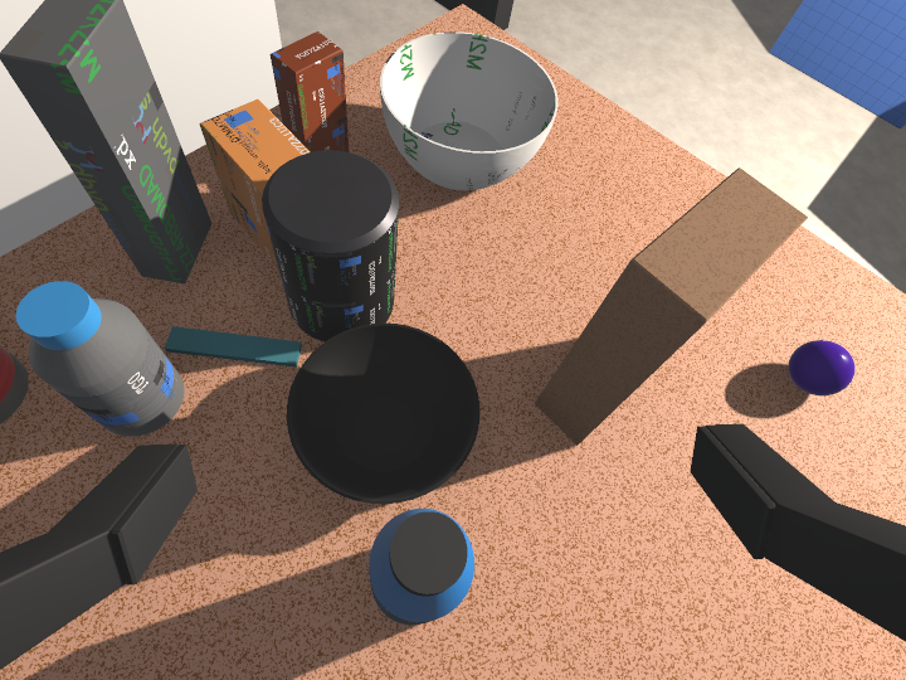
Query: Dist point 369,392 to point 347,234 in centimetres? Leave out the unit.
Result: 11.3
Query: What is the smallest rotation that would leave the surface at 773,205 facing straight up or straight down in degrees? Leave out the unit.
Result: 0
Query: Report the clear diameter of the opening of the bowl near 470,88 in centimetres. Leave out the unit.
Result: 13.2
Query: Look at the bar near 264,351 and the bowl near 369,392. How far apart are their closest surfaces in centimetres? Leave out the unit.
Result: 2.9
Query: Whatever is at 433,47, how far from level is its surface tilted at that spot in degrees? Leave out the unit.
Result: 85
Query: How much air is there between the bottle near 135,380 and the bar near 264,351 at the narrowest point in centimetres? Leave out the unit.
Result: 0.7
